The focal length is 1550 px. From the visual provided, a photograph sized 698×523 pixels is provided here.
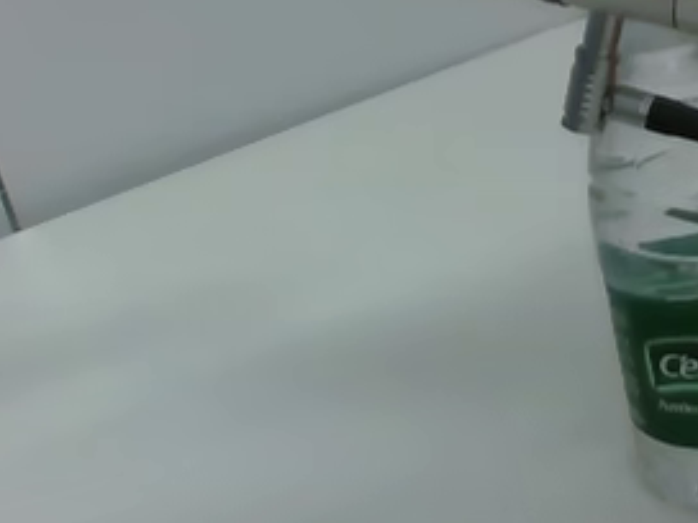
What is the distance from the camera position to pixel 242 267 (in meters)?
0.785

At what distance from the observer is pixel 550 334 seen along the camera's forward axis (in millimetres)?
642

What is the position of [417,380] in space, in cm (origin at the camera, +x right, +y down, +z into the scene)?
(2.8, 4.9, 63.5)

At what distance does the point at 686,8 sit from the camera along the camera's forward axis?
38.6 cm

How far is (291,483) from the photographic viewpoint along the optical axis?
587 millimetres

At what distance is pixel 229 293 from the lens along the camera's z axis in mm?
759

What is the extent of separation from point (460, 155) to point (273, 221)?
0.110 meters

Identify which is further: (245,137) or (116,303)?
(245,137)

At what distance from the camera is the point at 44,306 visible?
80.2 cm

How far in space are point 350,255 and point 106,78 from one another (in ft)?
0.793

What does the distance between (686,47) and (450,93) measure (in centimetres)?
50.5

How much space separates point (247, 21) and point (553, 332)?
379mm

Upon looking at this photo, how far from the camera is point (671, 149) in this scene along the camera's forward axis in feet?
1.492

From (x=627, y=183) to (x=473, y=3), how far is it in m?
0.551

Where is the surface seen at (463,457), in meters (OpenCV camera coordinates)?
(0.042, 0.073, 0.574)

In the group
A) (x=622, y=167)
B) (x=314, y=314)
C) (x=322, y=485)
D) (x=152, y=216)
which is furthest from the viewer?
(x=152, y=216)

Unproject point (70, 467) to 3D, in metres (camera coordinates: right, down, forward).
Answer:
(-0.115, 0.085, 0.639)

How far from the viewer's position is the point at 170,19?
0.928 metres

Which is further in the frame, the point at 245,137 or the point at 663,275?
the point at 245,137

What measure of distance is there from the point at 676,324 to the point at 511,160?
364 mm

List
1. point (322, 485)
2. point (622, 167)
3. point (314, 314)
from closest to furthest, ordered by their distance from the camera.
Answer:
point (622, 167) → point (322, 485) → point (314, 314)

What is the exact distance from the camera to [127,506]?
60.0 cm

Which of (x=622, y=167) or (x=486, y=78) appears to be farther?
(x=486, y=78)
